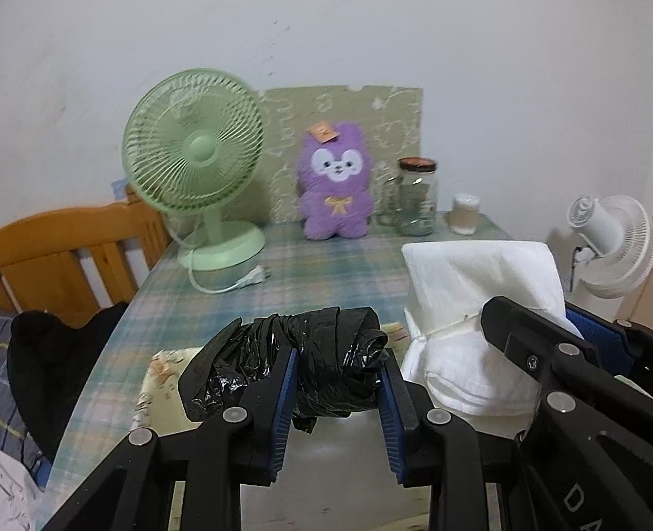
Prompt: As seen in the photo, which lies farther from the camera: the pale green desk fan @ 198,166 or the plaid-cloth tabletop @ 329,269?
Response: the plaid-cloth tabletop

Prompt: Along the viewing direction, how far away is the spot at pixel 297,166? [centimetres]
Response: 57.9 centimetres

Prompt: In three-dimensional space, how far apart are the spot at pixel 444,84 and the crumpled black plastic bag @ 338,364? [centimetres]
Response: 65.2 centimetres

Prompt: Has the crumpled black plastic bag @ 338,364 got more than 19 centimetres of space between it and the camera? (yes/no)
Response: no

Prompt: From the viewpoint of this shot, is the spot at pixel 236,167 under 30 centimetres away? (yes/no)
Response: no

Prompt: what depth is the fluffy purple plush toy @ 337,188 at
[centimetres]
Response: 54.6 centimetres

